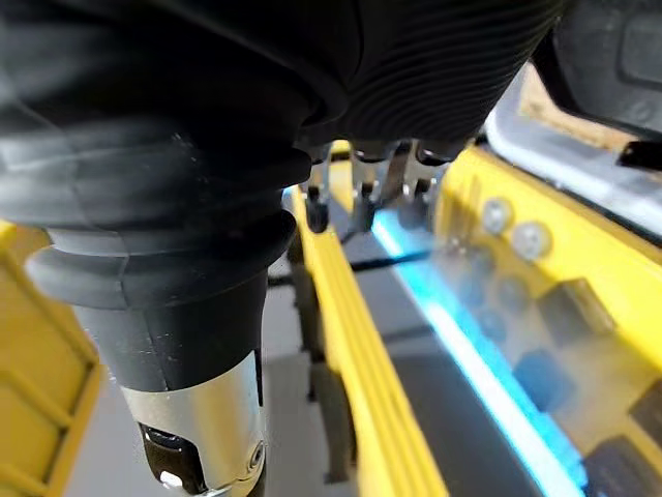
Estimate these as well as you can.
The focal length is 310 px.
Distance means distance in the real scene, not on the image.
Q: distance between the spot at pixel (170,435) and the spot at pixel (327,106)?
7.4 cm.
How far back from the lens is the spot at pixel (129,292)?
4.9 cm.
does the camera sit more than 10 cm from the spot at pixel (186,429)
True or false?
False.
